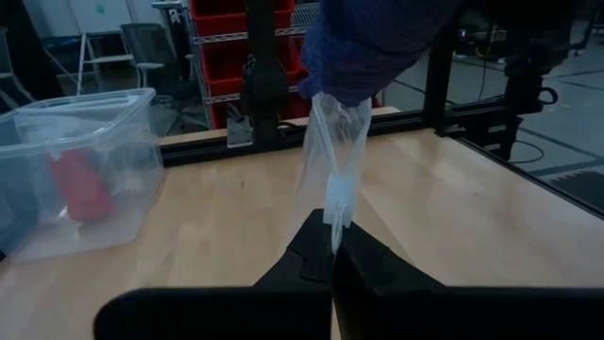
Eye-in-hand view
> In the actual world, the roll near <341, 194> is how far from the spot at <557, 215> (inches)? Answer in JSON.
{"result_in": 16.1}
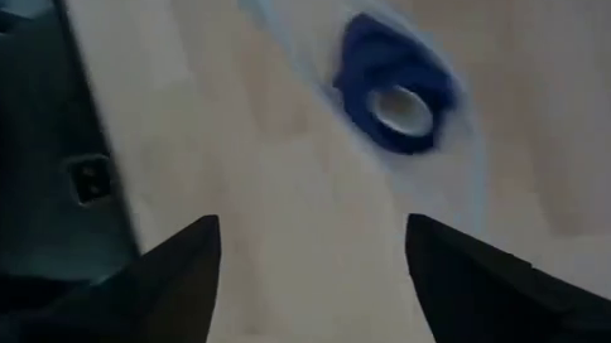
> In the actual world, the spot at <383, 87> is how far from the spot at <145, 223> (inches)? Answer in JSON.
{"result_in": 12.0}
